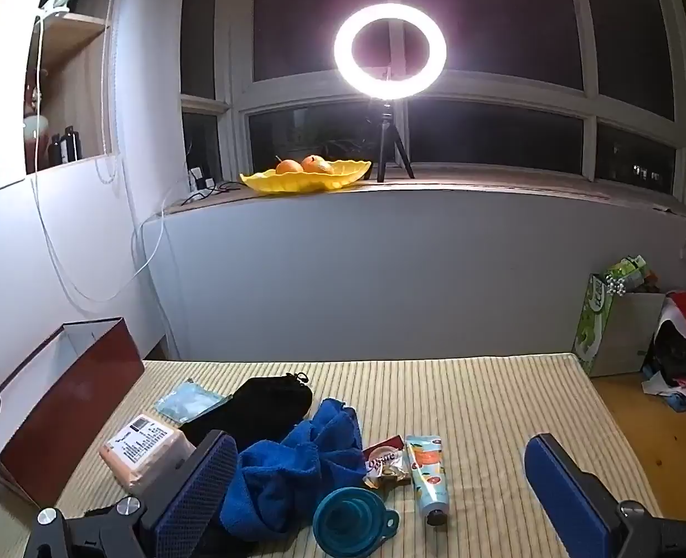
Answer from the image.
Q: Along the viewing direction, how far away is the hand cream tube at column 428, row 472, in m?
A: 0.266 metres
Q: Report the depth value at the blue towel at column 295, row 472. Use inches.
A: 9.6 inches
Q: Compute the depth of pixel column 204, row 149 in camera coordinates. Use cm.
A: 123.9 centimetres
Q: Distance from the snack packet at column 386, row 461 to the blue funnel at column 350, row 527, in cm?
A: 8.0 centimetres
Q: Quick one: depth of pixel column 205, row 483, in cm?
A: 7.7 centimetres
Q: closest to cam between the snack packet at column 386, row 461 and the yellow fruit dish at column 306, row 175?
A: the snack packet
